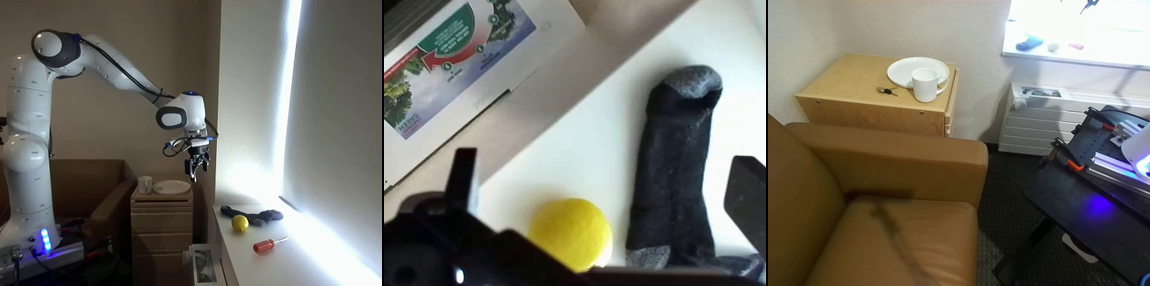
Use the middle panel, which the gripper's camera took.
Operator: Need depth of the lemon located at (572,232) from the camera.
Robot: Approx. 38.0 cm
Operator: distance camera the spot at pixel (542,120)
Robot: Approx. 41.6 cm
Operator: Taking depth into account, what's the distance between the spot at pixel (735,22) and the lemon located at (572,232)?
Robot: Approx. 23.6 cm
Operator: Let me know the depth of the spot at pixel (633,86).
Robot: Approx. 41.4 cm
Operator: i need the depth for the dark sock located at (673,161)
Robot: Approx. 43.4 cm
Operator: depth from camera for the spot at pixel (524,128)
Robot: Approx. 43.3 cm
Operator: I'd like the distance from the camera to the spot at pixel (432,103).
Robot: Approx. 52.0 cm
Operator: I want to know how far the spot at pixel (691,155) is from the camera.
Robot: Approx. 43.7 cm
